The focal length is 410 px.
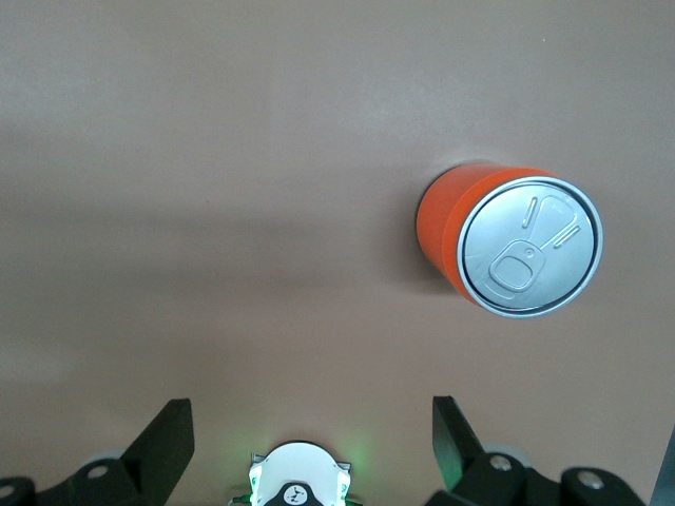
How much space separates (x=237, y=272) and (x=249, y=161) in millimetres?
183

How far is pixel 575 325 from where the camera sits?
2.291 ft

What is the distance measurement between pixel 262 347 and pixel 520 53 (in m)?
0.62

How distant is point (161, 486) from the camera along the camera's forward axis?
0.13m

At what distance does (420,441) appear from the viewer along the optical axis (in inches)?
29.97

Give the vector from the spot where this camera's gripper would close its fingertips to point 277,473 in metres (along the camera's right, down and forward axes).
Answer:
(-0.097, 0.321, 0.541)

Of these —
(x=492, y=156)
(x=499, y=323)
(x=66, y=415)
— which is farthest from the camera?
(x=66, y=415)

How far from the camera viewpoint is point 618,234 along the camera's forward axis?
0.66m

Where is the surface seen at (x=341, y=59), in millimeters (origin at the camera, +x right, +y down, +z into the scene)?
(2, -287, 598)

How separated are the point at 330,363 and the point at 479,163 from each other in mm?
415

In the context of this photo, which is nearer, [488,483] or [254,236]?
[488,483]

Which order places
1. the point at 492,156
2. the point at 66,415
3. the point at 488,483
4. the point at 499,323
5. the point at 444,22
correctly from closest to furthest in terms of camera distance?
1. the point at 488,483
2. the point at 444,22
3. the point at 492,156
4. the point at 499,323
5. the point at 66,415

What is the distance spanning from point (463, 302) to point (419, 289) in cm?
7.9

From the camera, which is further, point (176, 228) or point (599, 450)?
point (599, 450)

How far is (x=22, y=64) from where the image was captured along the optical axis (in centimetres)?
60.5

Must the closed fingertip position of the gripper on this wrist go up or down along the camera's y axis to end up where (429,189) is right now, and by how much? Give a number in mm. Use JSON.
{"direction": "up", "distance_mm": 160}

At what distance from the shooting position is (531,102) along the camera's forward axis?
1.997ft

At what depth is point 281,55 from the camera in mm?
598

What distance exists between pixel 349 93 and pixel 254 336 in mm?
431

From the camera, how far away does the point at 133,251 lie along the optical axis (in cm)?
67.7

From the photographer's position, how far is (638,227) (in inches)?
25.73

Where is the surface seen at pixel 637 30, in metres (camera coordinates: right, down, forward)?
(0.427, -0.323, 0.582)

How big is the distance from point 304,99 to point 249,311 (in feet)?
1.17

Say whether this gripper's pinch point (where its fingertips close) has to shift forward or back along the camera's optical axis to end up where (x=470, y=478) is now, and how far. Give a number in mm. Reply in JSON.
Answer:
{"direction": "back", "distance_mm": 63}

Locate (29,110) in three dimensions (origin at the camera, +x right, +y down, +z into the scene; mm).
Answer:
(-478, -222, 622)

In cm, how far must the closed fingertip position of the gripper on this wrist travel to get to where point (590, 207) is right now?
41.5
